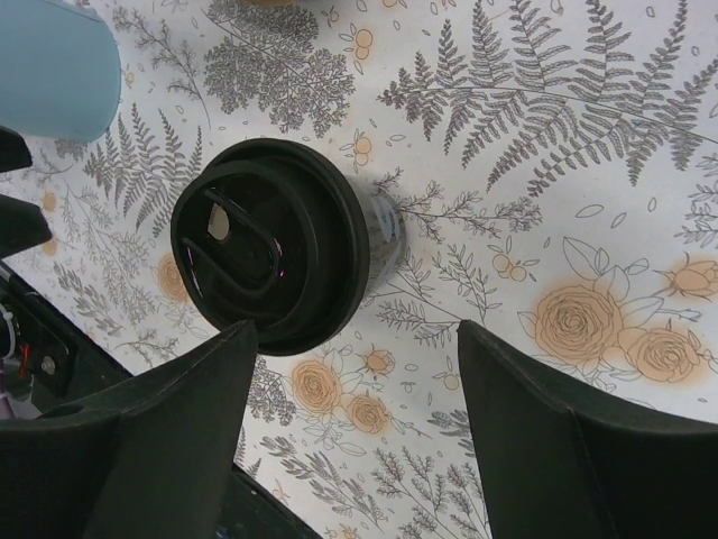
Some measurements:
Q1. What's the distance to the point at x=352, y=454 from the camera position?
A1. 30.3 centimeters

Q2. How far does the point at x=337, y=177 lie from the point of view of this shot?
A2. 16.4 centimeters

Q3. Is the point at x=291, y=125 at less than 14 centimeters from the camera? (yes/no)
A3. No

